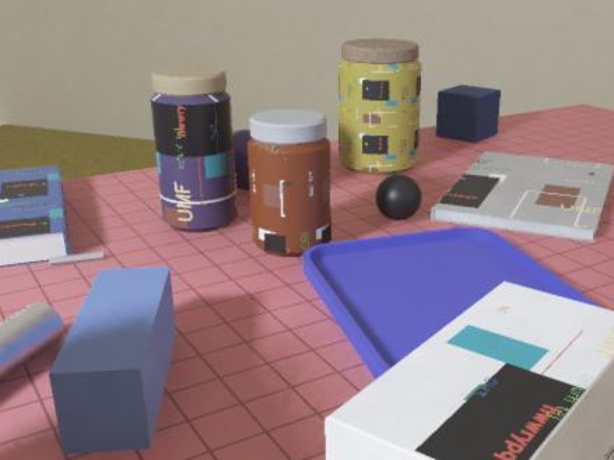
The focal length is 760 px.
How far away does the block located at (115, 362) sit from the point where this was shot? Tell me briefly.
Close to 36 centimetres.
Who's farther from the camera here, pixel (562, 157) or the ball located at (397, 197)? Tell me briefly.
Pixel (562, 157), I'd say.
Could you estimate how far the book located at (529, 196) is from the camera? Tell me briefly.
Looks like 68 centimetres.
